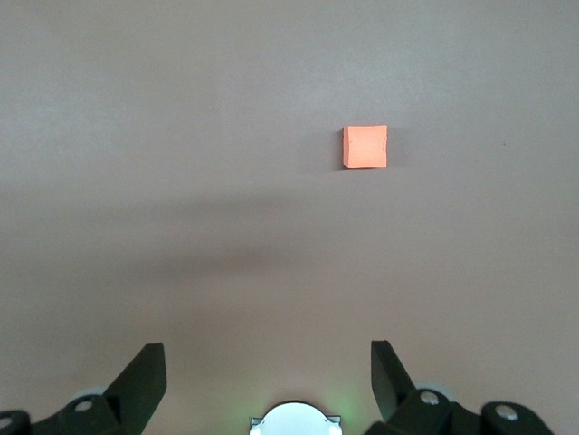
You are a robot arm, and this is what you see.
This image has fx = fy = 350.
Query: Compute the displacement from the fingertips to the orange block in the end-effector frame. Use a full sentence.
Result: Using the gripper's own axes, the move from the fingertips to the orange block is 13 centimeters right, 13 centimeters up and 40 centimeters forward.
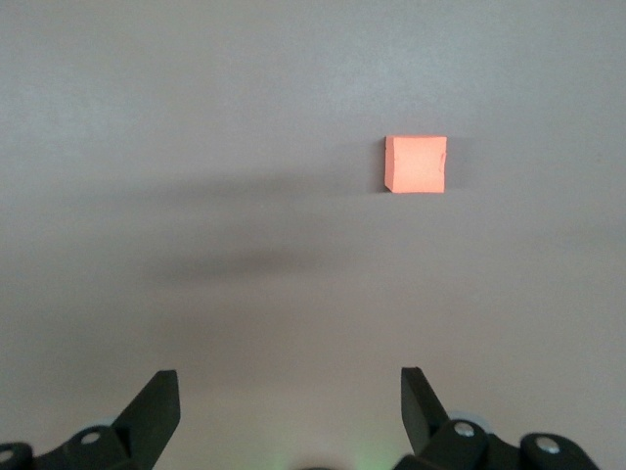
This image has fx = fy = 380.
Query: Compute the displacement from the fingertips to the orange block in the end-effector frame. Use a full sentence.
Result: Using the gripper's own axes, the move from the fingertips to the orange block is 13 centimeters right, 12 centimeters up and 28 centimeters forward.
